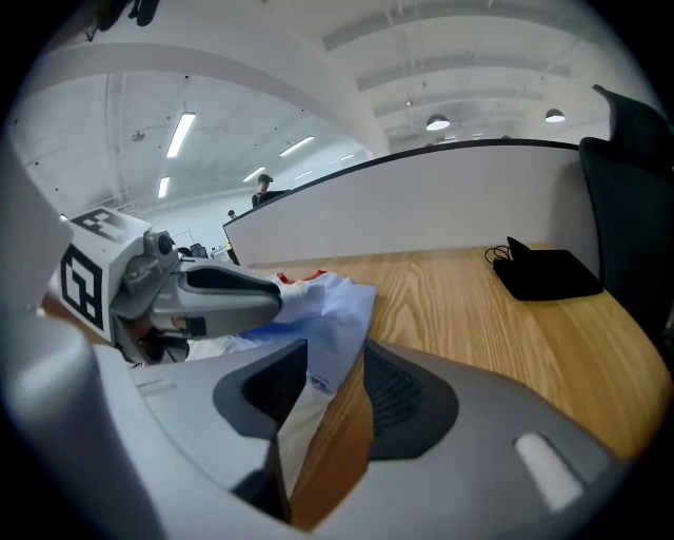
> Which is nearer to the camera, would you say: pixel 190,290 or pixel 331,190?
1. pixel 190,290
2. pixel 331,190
1.
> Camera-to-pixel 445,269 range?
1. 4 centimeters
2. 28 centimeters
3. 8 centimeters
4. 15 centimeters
2.
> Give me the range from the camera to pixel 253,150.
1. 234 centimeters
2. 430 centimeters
2.
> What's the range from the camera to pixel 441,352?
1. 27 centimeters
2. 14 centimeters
2.
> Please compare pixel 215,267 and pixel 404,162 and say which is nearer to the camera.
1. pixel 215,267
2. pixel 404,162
1.
